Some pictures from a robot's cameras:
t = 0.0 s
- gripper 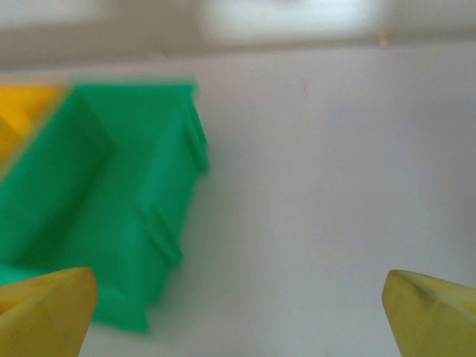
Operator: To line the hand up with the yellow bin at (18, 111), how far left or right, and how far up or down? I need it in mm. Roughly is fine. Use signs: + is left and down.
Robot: [223, -1]
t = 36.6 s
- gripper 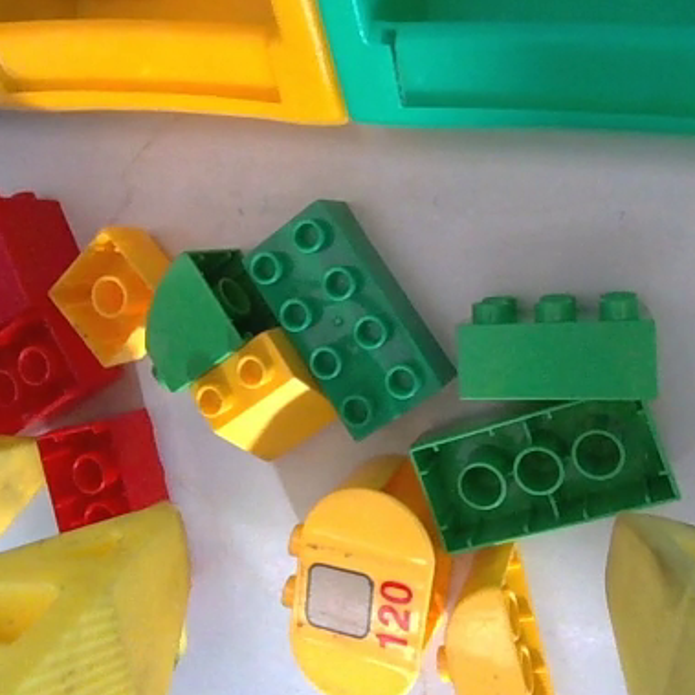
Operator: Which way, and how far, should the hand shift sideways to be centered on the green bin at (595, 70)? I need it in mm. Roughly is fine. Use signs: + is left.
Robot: -43
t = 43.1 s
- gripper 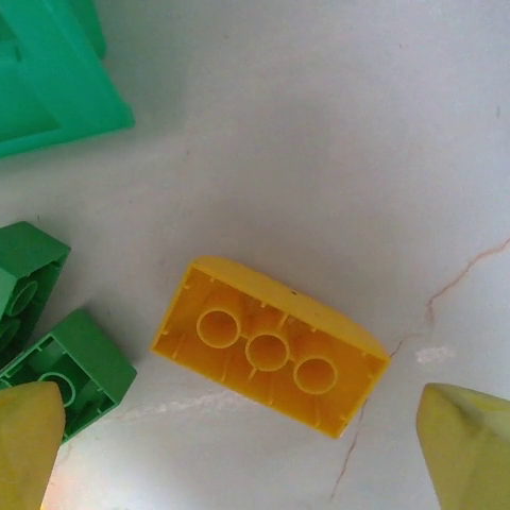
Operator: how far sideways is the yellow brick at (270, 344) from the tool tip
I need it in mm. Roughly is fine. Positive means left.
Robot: -9
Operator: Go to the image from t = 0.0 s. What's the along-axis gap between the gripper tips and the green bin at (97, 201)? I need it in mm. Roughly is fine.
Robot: 163
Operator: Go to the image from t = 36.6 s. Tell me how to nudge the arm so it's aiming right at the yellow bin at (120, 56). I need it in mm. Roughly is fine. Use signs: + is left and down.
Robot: [75, -42]
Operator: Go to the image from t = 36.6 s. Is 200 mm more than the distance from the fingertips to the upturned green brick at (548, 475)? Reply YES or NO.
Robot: YES
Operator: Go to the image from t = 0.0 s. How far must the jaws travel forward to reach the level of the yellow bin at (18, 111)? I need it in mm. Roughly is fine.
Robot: 220
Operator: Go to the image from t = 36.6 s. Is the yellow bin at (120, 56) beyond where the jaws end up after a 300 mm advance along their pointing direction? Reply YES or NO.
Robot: NO
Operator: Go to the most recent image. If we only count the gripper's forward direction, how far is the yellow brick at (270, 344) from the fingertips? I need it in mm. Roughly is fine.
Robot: 32
